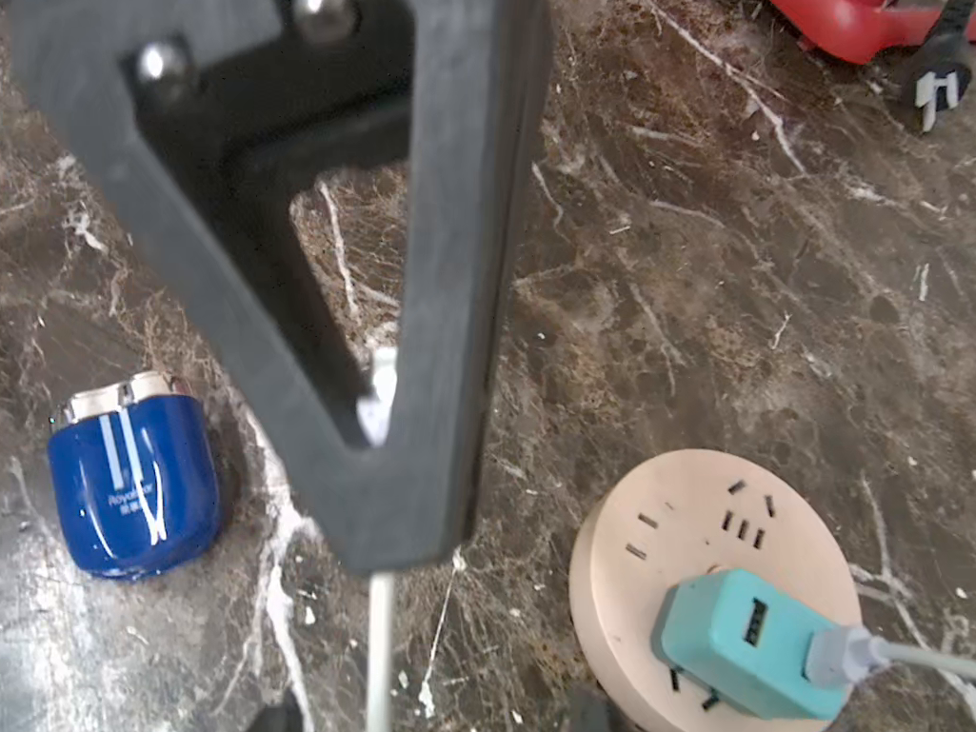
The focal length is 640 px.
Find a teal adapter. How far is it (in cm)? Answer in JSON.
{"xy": [732, 632], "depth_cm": 18.2}
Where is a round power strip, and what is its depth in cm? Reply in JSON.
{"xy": [700, 513], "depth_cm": 24.6}
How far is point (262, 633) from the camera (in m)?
0.24
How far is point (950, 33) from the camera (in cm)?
37.8
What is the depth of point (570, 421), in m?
0.29
